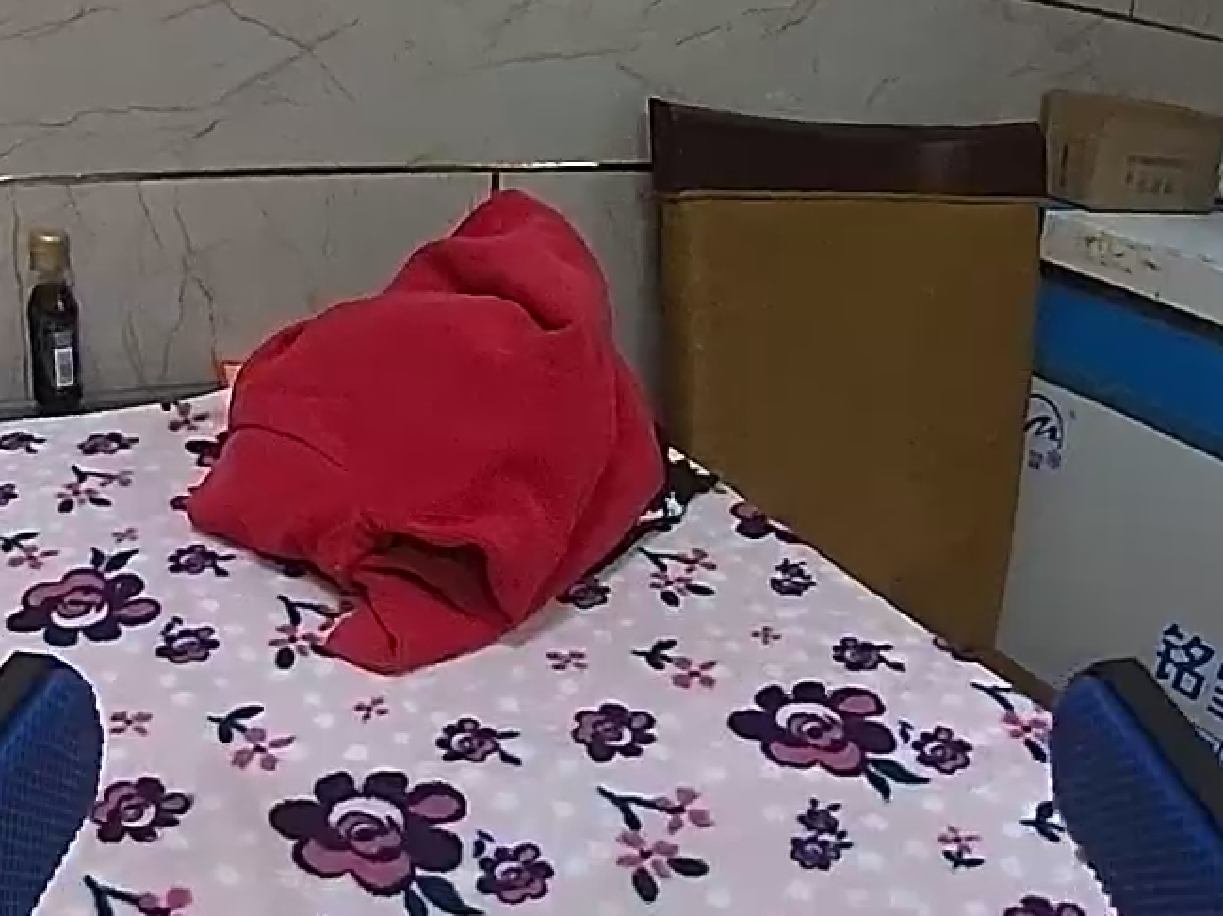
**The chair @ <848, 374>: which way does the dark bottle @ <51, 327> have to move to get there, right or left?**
Right

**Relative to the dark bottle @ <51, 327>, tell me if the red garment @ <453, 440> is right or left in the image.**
Right

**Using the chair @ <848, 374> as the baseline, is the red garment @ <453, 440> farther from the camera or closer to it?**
Closer

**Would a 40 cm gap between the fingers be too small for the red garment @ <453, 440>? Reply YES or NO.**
NO

